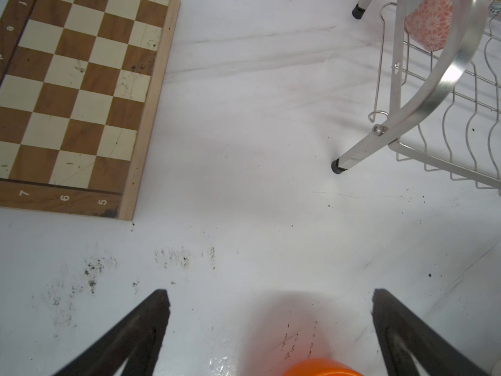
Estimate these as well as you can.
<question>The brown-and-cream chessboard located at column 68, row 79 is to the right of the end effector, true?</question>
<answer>no</answer>
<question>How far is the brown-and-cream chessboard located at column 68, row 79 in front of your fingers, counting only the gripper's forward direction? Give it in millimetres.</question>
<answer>133 mm</answer>
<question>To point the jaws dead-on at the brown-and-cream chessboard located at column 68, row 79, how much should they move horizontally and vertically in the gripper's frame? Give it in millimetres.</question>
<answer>170 mm left; 81 mm up</answer>
